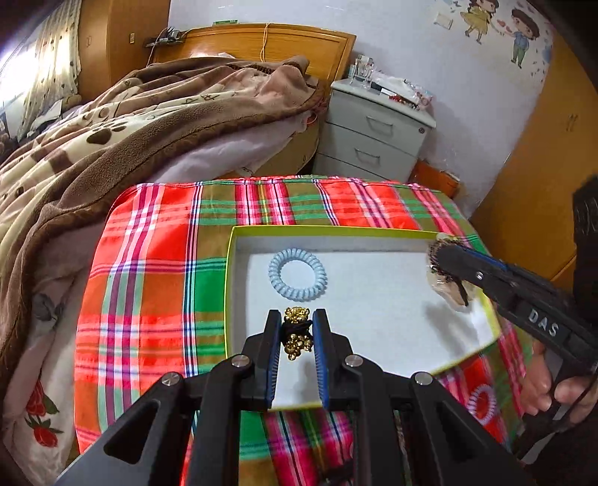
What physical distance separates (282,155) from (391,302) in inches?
23.03

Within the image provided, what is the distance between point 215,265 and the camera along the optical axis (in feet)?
0.685

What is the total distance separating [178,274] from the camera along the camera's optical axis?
0.194m

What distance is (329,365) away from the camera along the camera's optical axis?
75 mm

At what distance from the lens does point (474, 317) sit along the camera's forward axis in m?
0.216

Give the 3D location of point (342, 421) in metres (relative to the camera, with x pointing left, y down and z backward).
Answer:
(-0.036, 0.127, -0.141)

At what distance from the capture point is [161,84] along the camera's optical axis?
690 millimetres

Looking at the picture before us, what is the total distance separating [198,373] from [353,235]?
193 millimetres

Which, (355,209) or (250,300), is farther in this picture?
(355,209)

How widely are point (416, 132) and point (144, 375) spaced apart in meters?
0.939

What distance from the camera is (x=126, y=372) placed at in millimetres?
130

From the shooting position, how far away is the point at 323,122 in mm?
774

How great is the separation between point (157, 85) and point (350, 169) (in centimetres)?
96.5

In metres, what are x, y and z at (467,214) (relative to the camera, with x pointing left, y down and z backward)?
(-1.118, -0.275, -1.176)

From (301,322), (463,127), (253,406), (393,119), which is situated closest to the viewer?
(253,406)

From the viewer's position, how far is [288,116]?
521 millimetres

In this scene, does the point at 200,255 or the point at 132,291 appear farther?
the point at 200,255

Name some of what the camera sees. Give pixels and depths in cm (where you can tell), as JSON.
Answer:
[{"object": "pale blue coil hair tie", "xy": [296, 273]}, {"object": "white nightstand", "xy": [373, 131], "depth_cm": 72.0}, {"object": "gold bell bracelet", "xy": [296, 332]}, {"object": "plaid cloth", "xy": [157, 280], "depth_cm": 18.4}, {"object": "brown blanket", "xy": [130, 123], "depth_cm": 44.5}]
